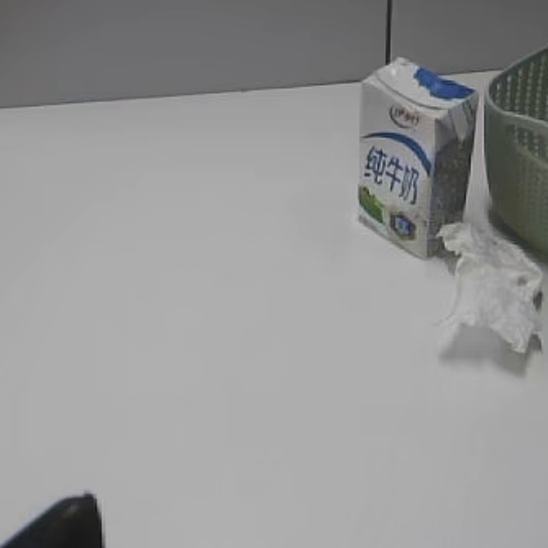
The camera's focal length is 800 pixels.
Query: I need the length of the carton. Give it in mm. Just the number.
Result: 114
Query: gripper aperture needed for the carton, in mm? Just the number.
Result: 72
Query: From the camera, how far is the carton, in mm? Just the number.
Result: 495
